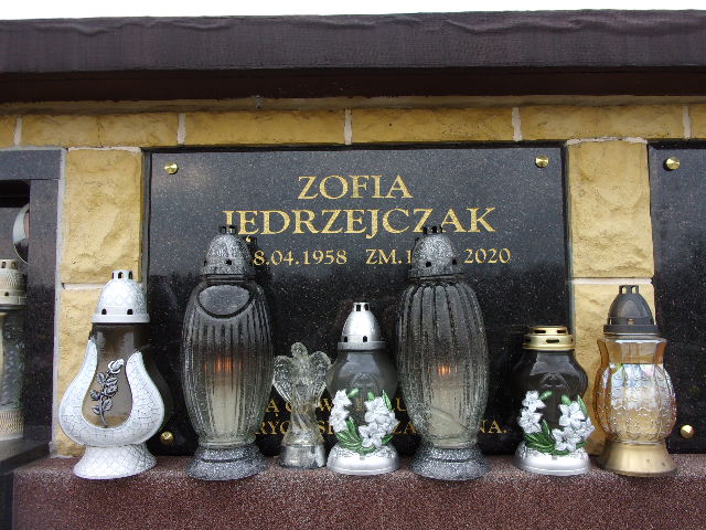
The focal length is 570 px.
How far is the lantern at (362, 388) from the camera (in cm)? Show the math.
Opposite edges: (362, 302), (361, 475)
Real size ≈ 24.6 cm
Apparent size = √((362 - 361)² + (475 - 302)²) = 173 px
Distance from the camera = focal length · real size / apparent size = 570 · 24.6 / 173 = 81.1 cm
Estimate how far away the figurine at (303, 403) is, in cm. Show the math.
Opposite edges: (301, 342), (294, 468)
Real size ≈ 18.5 cm
Apparent size = √((301 - 294)² + (468 - 342)²) = 126 px
Distance from the camera = focal length · real size / apparent size = 570 · 18.5 / 126 = 83.7 cm
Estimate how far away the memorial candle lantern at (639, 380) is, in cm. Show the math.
Opposite edges: (634, 285), (634, 476)
Real size ≈ 26.4 cm
Apparent size = 476 - 285 = 191 px
Distance from the camera = focal length · real size / apparent size = 570 · 26.4 / 191 = 78.8 cm
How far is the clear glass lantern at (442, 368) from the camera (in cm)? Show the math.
Opposite edges: (439, 227), (450, 481)
Real size ≈ 35.5 cm
Apparent size = √((450 - 439)² + (481 - 227)²) = 254 px
Distance from the camera = focal length · real size / apparent size = 570 · 35.5 / 254 = 79.7 cm
